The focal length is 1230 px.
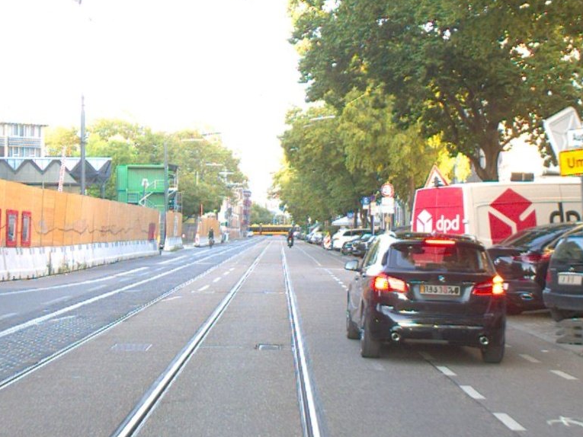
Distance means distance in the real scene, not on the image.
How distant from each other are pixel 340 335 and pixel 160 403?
757cm

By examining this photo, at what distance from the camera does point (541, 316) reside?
23.0m

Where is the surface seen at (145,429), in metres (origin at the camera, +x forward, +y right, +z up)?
(9.51, -1.13, -1.56)

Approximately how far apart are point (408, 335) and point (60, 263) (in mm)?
32918

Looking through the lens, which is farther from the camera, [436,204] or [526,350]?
[436,204]

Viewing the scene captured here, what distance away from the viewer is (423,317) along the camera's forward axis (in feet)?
49.5

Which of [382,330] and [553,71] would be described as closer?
[382,330]

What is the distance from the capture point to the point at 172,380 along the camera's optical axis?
12.8 meters

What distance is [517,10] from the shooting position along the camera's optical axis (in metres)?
22.9

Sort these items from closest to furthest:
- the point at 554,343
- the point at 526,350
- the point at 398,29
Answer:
the point at 526,350
the point at 554,343
the point at 398,29

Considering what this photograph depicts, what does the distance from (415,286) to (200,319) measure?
706cm

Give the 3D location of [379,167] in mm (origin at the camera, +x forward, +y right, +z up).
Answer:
(61673, 4357, 2436)

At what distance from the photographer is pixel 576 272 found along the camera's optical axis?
21.0m

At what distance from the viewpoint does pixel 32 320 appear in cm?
2099

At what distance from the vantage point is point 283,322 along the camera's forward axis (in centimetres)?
2024

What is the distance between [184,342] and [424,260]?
3605 mm

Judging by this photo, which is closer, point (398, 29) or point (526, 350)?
point (526, 350)

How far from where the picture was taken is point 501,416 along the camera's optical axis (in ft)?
34.6

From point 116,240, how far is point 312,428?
5501 centimetres

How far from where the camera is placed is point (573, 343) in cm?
1781

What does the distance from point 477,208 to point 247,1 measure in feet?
20.3

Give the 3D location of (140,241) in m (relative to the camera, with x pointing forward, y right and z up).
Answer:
(74.65, -9.23, -1.37)

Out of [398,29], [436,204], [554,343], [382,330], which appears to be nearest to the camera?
[382,330]
